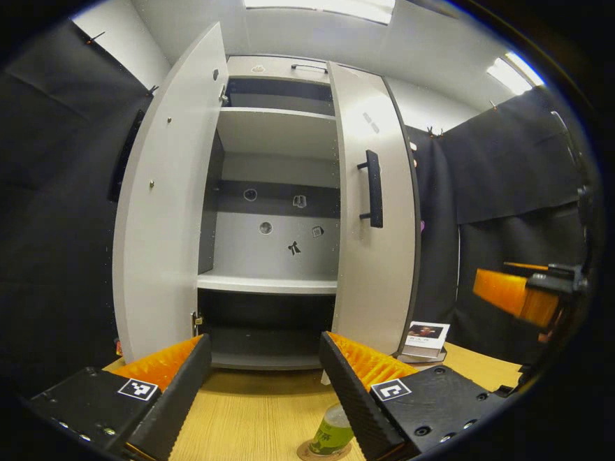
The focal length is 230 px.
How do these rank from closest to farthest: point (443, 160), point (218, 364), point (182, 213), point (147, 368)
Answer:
point (147, 368) → point (182, 213) → point (218, 364) → point (443, 160)

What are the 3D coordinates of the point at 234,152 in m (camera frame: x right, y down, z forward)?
(-0.230, -0.293, 0.674)

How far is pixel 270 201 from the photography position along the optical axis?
0.69 metres

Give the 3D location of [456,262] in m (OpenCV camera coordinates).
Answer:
(0.821, 0.184, 1.016)

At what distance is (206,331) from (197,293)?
9.38 inches

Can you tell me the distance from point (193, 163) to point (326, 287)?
35.9 centimetres

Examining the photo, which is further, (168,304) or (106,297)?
(106,297)

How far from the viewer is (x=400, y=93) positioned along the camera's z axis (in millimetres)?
1281

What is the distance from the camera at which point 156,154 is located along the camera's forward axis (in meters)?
0.18

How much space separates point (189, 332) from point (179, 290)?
0.10m

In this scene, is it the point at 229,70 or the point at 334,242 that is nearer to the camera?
the point at 229,70

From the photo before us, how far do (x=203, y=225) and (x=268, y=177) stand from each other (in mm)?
299

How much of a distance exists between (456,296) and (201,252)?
1271 mm

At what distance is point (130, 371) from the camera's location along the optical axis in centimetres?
6.1

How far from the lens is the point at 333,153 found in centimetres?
69.3

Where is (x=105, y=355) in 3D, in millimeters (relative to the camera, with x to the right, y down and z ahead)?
(-882, 649, 544)

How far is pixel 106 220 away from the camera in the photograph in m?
0.72

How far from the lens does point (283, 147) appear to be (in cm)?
65.9

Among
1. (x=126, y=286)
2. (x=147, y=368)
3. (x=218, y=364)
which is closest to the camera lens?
(x=147, y=368)

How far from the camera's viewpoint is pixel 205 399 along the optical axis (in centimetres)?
33.0

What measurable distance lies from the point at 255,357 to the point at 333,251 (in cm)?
44.3

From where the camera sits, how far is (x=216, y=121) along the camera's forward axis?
1.376 feet

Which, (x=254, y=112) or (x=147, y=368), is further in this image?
(x=254, y=112)
